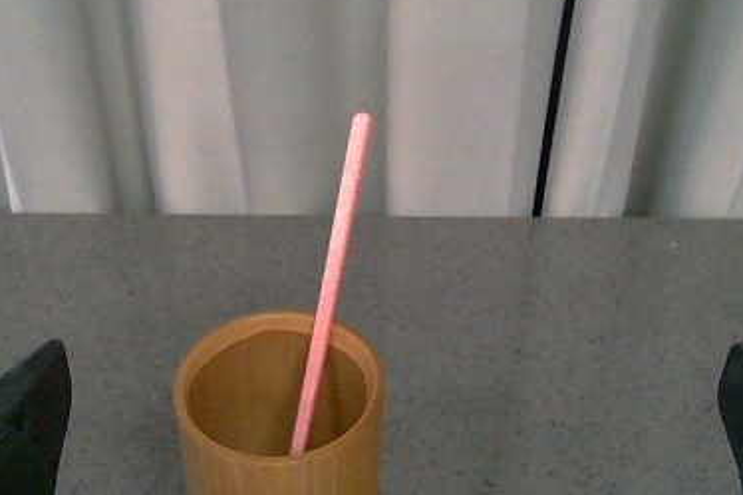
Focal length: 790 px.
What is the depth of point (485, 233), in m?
0.624
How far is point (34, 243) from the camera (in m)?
0.625
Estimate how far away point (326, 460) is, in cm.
27.8
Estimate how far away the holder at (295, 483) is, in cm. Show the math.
Real size ≈ 7.3 cm
Edges: (187, 483), (378, 483)
Size in pixels = 378 - 187 = 191 px
Depth = focal length * real size / size in pixels = 790 * 7.3 / 191 = 30.2 cm
